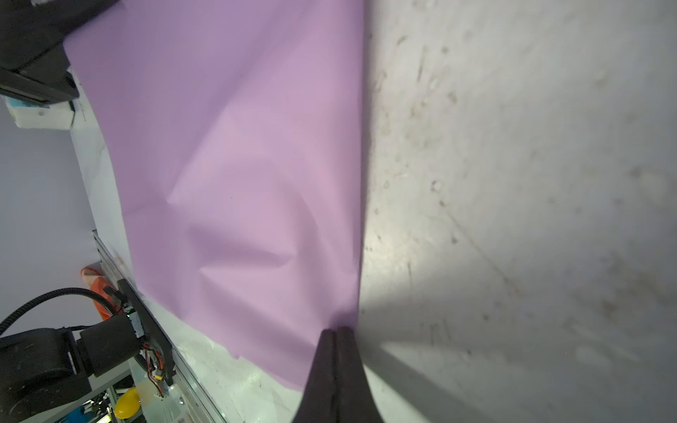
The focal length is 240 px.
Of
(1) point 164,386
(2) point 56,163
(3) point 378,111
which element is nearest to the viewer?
(3) point 378,111

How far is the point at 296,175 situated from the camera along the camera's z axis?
0.078m

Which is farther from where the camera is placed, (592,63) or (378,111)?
(378,111)

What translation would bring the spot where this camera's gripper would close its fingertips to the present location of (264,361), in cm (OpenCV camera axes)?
(-3.8, 3.1, 3.7)

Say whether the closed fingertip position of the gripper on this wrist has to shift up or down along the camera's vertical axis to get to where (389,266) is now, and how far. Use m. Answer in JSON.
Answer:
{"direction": "up", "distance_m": 0.032}

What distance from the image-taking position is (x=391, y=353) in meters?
0.086

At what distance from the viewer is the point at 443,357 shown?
0.074 m

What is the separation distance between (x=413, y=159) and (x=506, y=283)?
0.037 m

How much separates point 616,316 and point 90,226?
75.9 centimetres

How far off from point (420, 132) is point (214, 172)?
0.079 m

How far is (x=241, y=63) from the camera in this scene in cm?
7.5

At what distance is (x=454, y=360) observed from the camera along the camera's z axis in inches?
2.83

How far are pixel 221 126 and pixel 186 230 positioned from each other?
61 millimetres

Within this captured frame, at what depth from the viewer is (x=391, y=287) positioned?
0.262 ft

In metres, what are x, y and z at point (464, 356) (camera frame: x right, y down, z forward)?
(0.038, 0.041, 0.070)

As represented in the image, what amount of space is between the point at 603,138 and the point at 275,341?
0.131 m

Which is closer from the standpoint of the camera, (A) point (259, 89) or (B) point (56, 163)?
(A) point (259, 89)

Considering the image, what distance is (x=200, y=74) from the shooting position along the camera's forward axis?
8.7 centimetres

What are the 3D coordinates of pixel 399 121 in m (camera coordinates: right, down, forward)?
(0.017, -0.021, 0.063)

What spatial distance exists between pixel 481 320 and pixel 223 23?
4.51 inches

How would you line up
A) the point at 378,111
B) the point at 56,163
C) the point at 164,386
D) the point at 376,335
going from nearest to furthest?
1. the point at 378,111
2. the point at 376,335
3. the point at 164,386
4. the point at 56,163

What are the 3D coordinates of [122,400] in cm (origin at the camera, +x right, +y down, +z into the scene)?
(-58.5, 50.5, 65.6)

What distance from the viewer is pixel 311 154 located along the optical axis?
0.072m

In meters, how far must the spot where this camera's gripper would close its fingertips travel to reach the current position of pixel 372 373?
0.020

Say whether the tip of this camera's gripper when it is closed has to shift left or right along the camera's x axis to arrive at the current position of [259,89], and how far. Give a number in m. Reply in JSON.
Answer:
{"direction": "left", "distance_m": 0.022}

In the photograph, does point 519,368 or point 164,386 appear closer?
point 519,368

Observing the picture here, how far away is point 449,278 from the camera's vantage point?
0.067 metres
